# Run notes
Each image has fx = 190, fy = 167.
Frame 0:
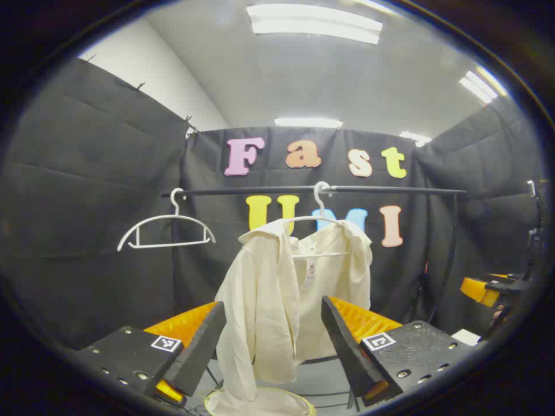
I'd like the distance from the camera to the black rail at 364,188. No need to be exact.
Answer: 44 cm
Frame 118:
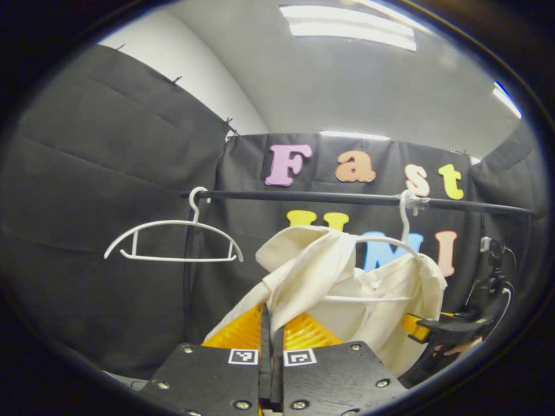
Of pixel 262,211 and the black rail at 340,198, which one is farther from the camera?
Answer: pixel 262,211
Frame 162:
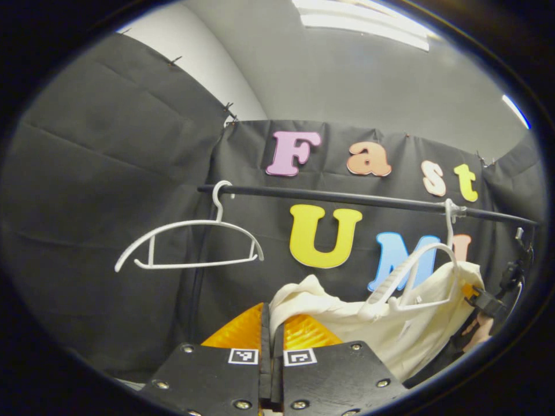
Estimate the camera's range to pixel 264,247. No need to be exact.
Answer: 81 cm
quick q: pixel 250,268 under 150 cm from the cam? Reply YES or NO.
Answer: YES
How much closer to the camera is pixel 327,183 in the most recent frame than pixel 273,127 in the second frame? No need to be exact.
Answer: 210 cm
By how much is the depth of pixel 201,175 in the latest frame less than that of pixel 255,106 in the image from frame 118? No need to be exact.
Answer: 153 cm
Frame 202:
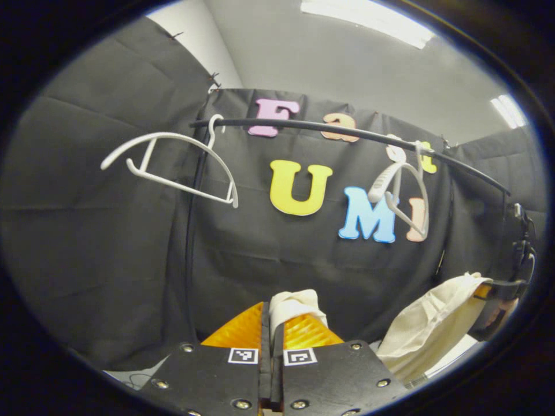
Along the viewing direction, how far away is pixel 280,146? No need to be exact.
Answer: 101 cm
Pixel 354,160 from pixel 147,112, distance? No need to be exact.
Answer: 116 cm
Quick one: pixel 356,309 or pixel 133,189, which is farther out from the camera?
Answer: pixel 356,309
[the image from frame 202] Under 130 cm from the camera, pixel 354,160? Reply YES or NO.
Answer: YES
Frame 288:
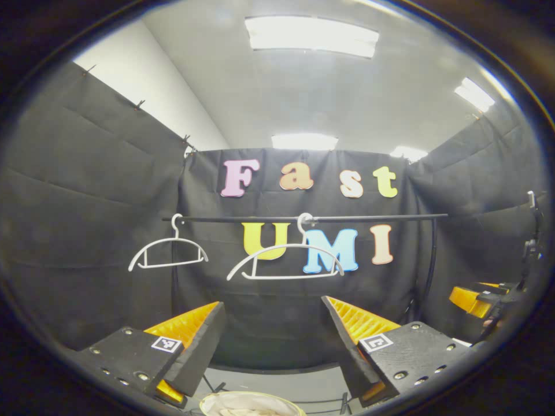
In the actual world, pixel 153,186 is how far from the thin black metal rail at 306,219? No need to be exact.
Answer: 108 cm
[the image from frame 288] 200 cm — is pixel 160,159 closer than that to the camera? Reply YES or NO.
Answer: YES
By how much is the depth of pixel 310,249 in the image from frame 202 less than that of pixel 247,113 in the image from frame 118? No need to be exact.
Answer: 141 cm
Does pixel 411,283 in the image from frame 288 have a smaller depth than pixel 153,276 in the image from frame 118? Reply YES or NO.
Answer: NO
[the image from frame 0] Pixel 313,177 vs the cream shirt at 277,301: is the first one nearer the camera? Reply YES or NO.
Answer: NO
